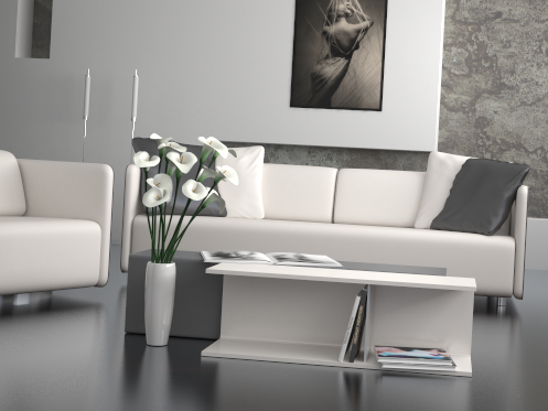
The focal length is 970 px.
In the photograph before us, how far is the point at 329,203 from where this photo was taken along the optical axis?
5877 mm

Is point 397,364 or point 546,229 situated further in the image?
point 546,229

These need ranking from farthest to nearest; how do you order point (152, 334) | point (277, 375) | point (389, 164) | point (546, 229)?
1. point (389, 164)
2. point (546, 229)
3. point (152, 334)
4. point (277, 375)

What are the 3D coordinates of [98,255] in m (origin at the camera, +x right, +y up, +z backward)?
(-0.85, -0.24, -4.83)

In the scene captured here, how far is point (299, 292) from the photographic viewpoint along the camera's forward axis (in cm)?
376

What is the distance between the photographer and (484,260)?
5.15 metres

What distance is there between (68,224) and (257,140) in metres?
3.34

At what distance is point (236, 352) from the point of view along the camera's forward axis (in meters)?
3.57

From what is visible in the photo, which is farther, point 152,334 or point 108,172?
point 108,172

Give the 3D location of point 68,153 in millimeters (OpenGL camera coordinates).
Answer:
(-1704, 437, -8228)

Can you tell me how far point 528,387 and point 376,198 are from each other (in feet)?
8.78

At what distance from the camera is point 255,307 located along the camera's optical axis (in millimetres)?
3799

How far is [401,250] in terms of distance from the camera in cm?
523

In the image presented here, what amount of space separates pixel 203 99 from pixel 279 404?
5.31m

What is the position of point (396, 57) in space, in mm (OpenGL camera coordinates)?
(968, 1169, -7592)

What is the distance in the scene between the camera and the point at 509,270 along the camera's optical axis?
5.13 meters

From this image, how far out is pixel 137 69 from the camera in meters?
8.07

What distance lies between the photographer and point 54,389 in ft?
9.74

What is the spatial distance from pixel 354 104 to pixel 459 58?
37.2 inches

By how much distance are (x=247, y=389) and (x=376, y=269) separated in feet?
3.07

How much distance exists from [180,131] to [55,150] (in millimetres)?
1093

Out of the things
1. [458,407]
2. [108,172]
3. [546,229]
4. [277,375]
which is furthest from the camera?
[546,229]

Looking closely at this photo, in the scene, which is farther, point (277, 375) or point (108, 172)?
point (108, 172)
